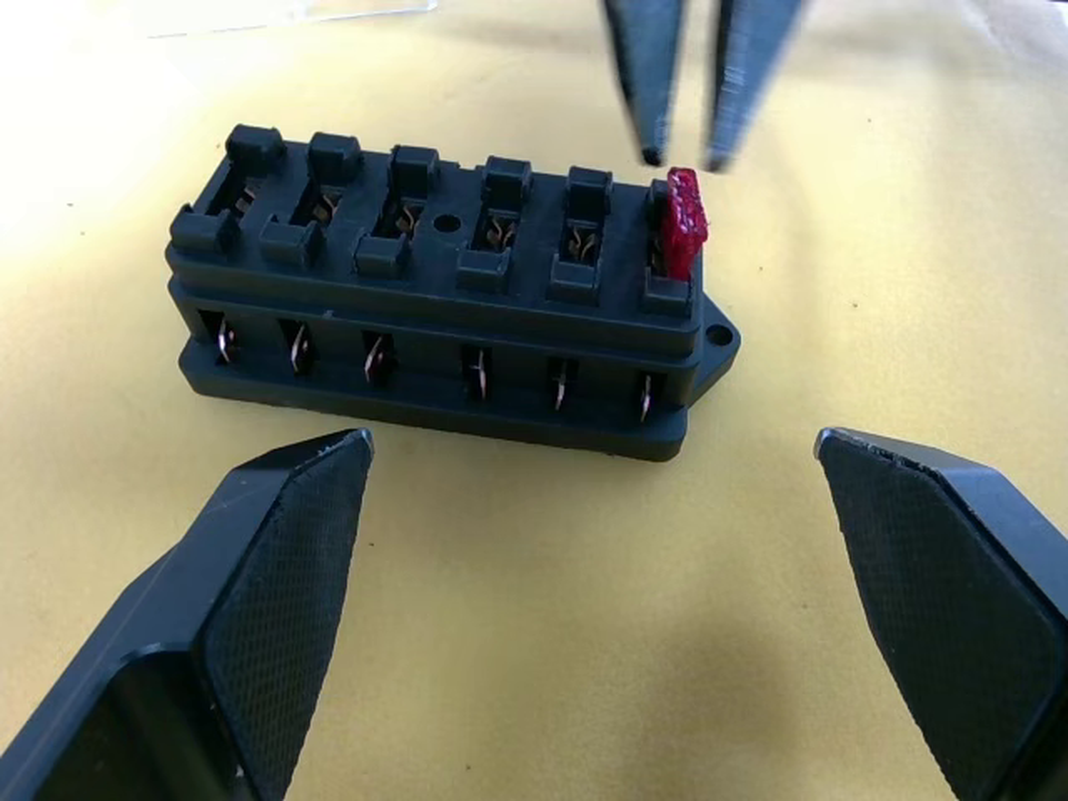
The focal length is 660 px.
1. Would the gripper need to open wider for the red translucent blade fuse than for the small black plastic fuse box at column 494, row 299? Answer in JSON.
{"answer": "no"}
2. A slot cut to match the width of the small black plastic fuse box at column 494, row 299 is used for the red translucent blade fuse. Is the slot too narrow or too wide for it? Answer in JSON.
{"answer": "too wide"}
